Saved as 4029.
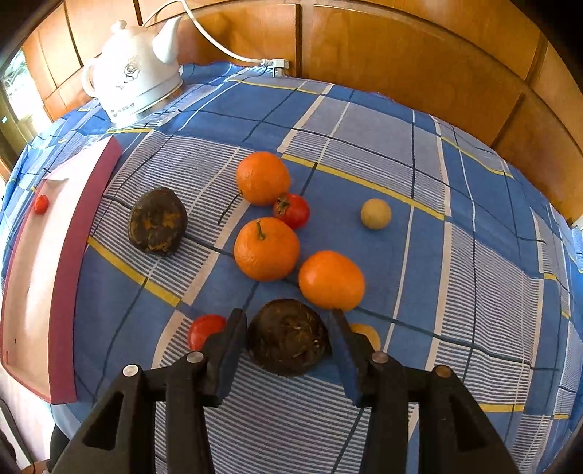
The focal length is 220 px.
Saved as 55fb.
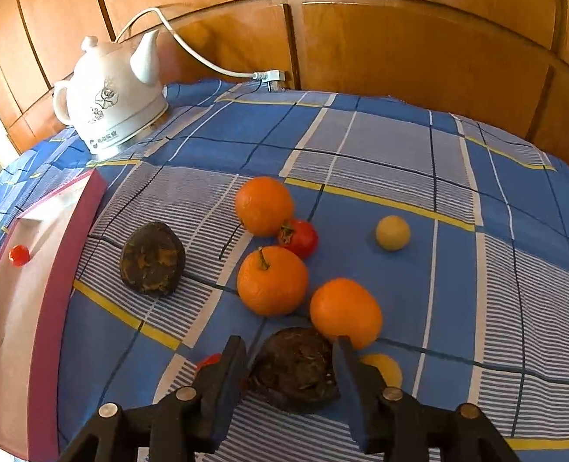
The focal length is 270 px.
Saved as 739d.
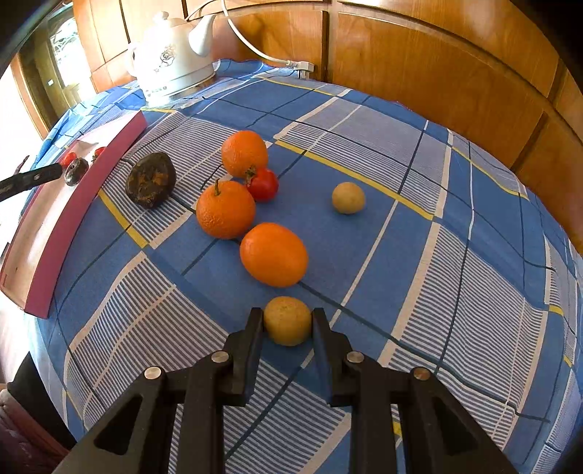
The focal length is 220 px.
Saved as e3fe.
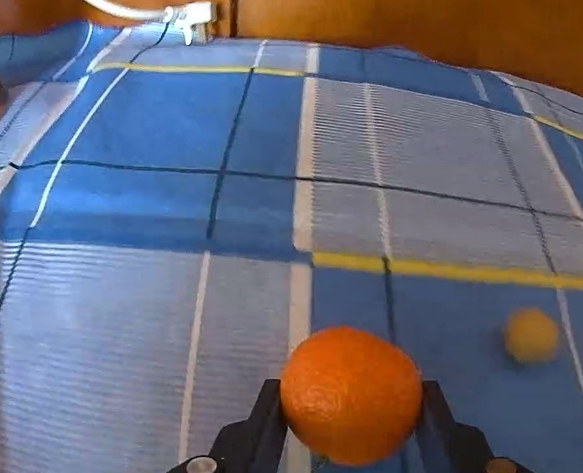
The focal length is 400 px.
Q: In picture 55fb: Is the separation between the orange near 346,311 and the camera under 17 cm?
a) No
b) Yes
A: b
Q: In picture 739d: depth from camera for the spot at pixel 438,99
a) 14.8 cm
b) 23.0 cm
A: b
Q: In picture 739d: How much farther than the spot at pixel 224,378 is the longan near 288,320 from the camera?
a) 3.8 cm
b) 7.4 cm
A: a
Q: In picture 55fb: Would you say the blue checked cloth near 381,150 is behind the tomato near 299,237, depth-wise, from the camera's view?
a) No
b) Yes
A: b
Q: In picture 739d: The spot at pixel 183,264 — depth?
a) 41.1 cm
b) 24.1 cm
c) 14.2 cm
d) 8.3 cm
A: c
